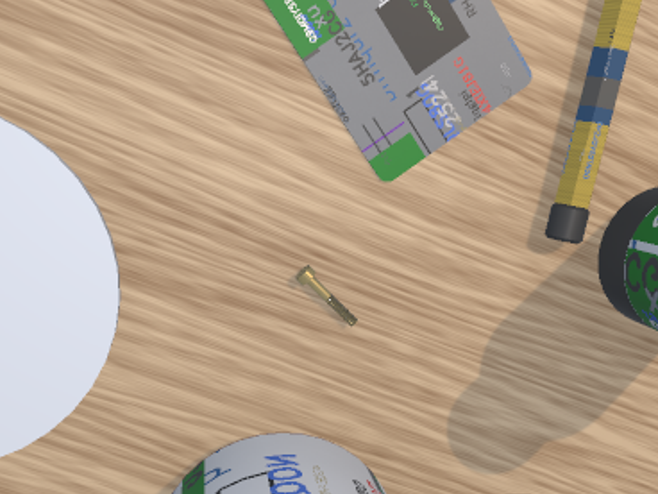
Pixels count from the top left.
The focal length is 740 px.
<question>What depth does the camera see the surface at 585,484 at?</question>
<answer>approx. 24.4 cm</answer>
<question>What depth does the camera see the bolt at 324,294 at?</question>
<answer>approx. 21.5 cm</answer>
<question>What depth does the camera see the pencil at 601,88 at?</question>
<answer>approx. 21.4 cm</answer>
